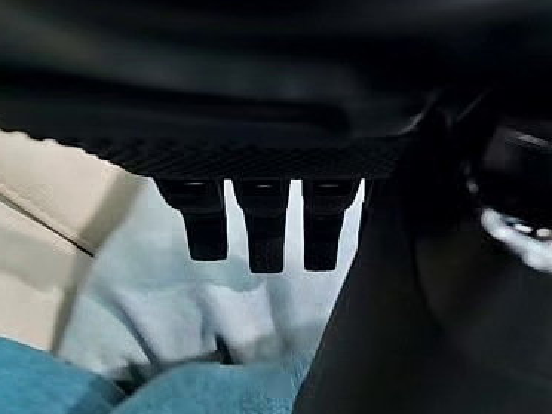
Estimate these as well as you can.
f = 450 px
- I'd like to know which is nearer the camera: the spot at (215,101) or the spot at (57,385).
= spot at (215,101)
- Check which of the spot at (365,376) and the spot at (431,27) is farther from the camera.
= spot at (365,376)
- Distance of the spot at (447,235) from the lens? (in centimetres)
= 6.2
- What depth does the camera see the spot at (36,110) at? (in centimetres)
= 6.7
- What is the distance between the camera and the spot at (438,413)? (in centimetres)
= 6.9
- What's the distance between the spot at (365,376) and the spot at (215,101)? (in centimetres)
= 5.2
